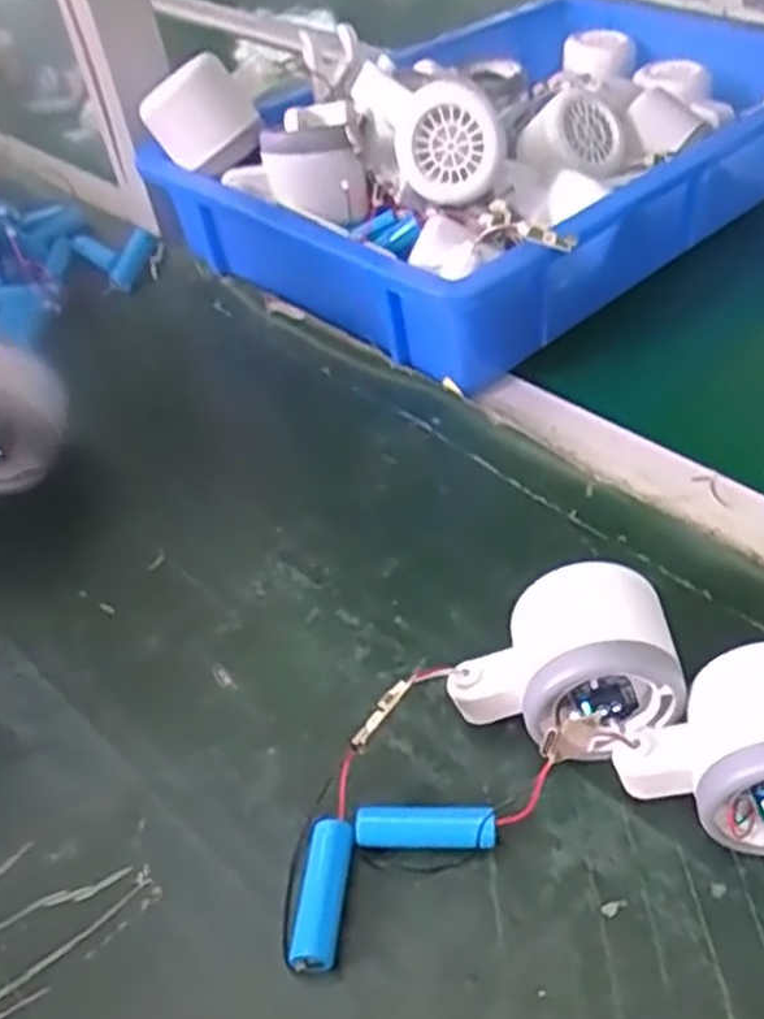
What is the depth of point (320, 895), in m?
0.305
